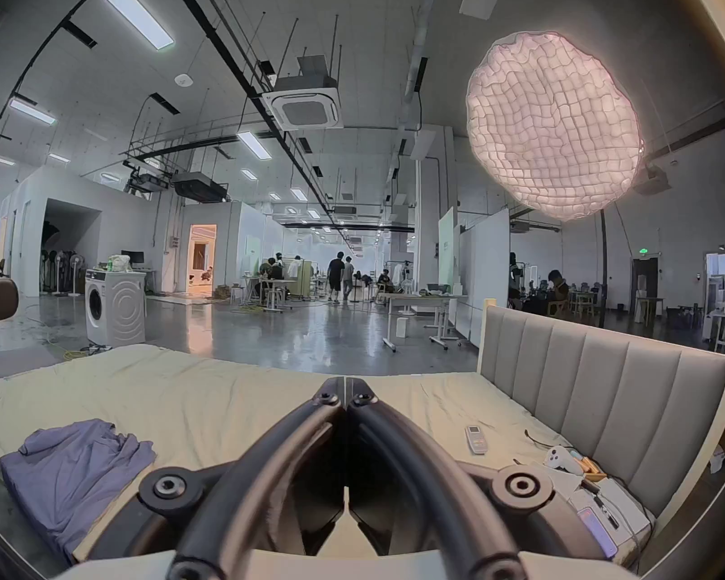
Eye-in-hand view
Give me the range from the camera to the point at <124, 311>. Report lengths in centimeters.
About 195.5 centimeters.
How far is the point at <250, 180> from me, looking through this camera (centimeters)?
It's 763.9 centimeters away.
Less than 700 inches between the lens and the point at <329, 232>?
yes
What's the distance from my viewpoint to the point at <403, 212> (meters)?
It's roughly 7.952 meters from the lens.
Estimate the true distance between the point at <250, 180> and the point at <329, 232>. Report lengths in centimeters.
Roughly 336.7 centimeters.
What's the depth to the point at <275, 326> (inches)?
Roughly 171.1 inches.
